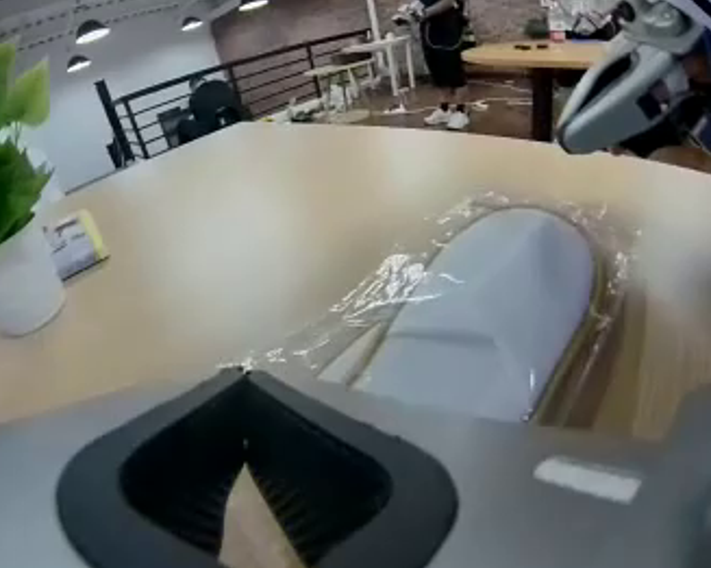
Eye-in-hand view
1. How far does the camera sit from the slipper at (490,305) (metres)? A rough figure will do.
0.23
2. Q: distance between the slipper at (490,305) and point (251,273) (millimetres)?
190
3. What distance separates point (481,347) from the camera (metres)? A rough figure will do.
0.21
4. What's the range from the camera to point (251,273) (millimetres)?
283
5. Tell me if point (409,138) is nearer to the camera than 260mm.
nope
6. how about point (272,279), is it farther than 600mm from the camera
nope
